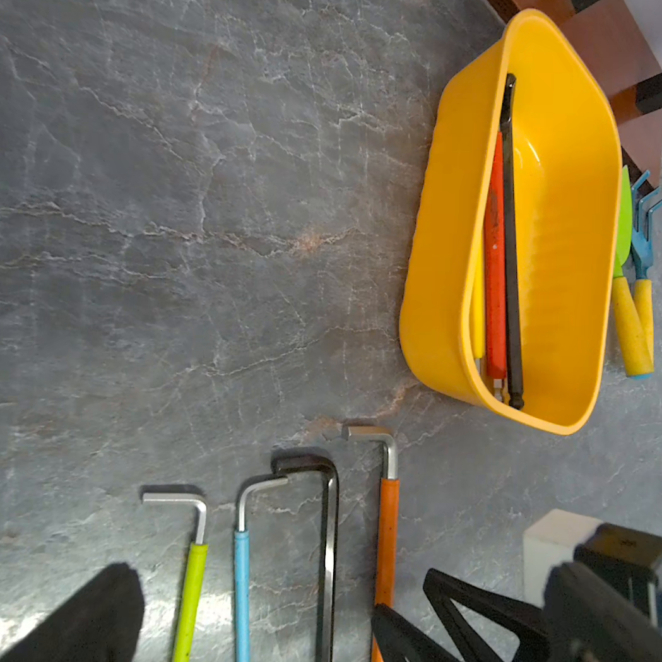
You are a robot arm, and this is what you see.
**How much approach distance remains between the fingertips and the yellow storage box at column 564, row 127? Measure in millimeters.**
Approx. 317 mm.

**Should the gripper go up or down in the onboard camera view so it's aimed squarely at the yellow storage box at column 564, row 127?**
Up.

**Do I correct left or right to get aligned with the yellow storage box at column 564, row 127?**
Right.

